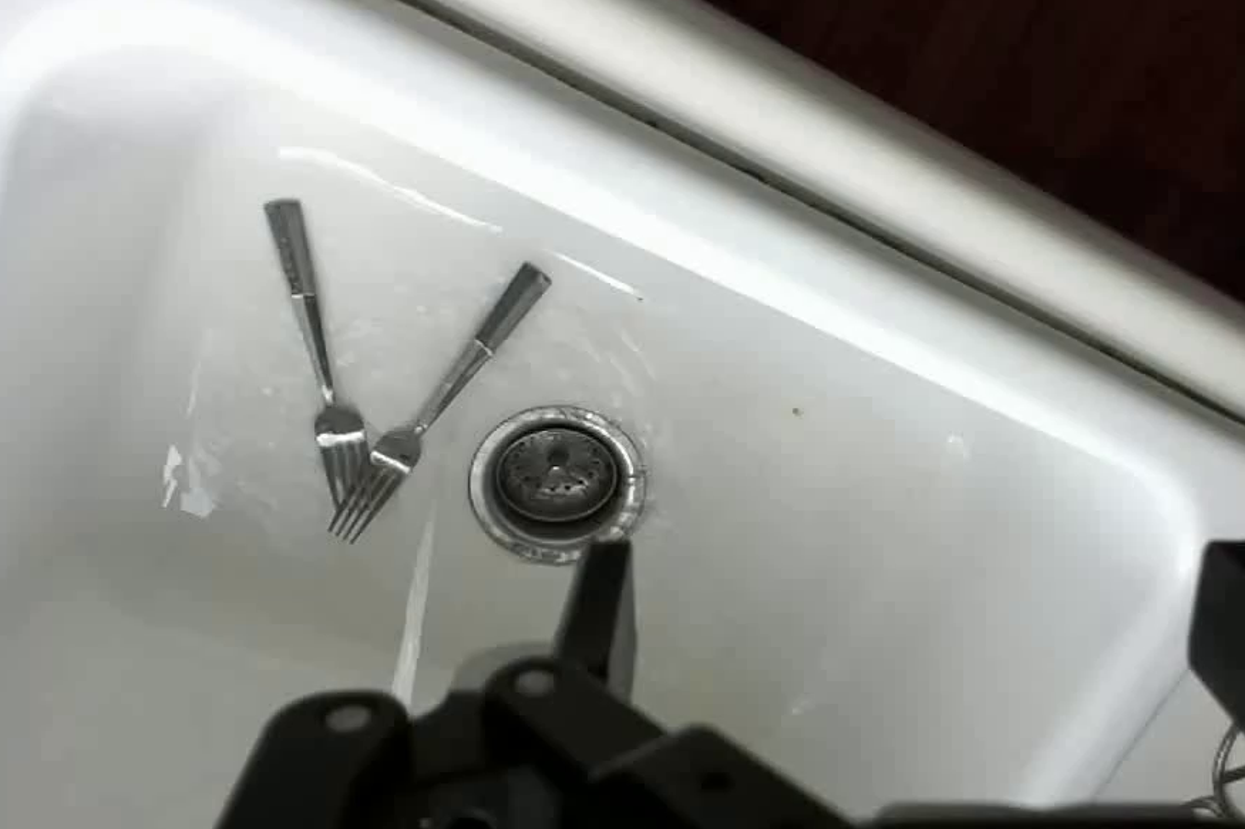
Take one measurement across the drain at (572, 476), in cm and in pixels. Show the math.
Actual size ≈ 11.3 cm
Opposite edges: (475, 515), (635, 451)
Apparent size = √((635 − 475)² + (515 − 451)²) = 172 px
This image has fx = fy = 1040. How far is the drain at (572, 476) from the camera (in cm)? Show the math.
Distance from the camera = focal length × actual size / apparent size = 1040 × 11.3 / 172 = 68.3 cm
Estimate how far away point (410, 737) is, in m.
0.111
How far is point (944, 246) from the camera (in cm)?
45.5
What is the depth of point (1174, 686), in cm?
58.1
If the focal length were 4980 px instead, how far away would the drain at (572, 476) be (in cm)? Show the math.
Distance from the camera = focal length × actual size / apparent size = 4980 × 11.3 / 172 = 327.2 cm
